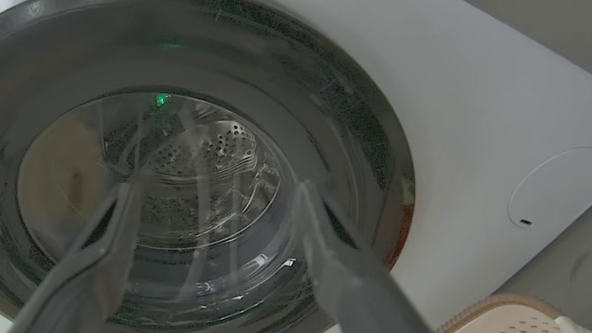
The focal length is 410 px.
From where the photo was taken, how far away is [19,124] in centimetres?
31.8

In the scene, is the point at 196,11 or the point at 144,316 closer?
the point at 196,11

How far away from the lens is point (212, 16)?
28.5cm

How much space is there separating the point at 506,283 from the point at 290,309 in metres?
0.30

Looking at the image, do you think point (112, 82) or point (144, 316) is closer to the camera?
point (112, 82)

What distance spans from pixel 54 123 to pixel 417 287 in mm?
475

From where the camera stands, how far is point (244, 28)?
295mm

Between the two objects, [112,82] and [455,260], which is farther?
[455,260]

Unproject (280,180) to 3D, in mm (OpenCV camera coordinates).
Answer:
(-19, 15, 453)

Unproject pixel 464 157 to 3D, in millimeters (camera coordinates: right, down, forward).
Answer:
(170, -10, 462)

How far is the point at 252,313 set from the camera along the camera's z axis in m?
0.53

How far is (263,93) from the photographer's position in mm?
337

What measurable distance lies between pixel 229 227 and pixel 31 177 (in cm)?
24.7

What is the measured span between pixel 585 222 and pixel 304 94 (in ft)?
1.38

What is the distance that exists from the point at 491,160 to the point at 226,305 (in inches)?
13.91

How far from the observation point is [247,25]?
0.966 ft

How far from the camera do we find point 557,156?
1.605 feet

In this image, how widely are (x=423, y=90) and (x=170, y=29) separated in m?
0.24

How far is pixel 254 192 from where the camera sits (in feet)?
1.61

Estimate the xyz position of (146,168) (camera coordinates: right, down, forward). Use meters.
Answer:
(-0.175, 0.002, 0.455)

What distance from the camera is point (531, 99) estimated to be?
1.445 feet
